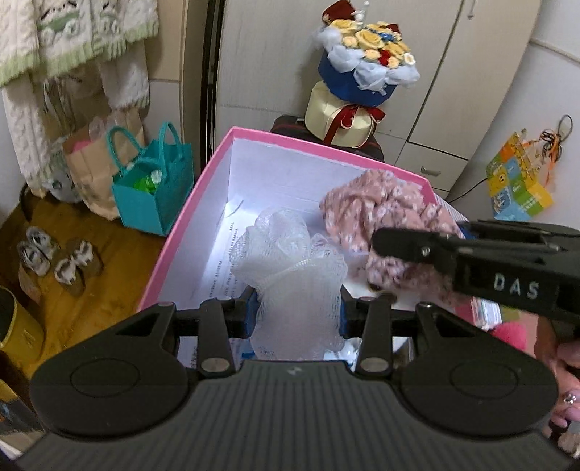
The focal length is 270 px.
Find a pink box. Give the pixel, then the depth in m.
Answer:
(218, 152), 0.206 m

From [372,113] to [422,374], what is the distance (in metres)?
0.703

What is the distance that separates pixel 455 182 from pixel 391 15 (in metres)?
0.814

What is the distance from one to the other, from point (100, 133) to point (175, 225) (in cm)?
86.7

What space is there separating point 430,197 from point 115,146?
2.982 ft

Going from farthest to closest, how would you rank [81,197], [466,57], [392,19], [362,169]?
[81,197], [466,57], [392,19], [362,169]

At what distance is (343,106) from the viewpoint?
636 millimetres

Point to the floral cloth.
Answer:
(381, 210)

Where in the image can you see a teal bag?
(152, 188)

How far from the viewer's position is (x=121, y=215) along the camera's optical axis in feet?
2.504

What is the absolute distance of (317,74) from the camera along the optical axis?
0.751 m

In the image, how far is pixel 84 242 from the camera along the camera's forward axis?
85.0 cm

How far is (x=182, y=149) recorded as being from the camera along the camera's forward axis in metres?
0.836

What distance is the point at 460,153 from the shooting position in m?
0.951

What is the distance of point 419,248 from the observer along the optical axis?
130 mm

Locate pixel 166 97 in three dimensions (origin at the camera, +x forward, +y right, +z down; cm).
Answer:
(89.6, -49.6, -49.5)

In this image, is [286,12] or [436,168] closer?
[286,12]

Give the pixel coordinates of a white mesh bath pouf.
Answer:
[290,254]

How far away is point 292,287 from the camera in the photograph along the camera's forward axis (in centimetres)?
12.3

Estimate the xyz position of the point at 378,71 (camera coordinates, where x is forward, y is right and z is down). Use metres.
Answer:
(0.491, 0.183, -0.324)

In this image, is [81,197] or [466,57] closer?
[466,57]
